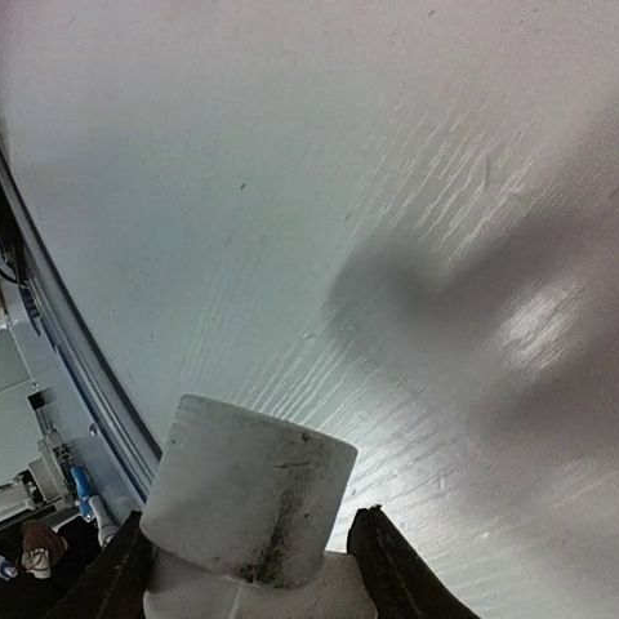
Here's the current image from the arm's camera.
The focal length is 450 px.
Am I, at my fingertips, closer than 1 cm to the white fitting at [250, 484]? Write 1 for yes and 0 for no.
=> 0
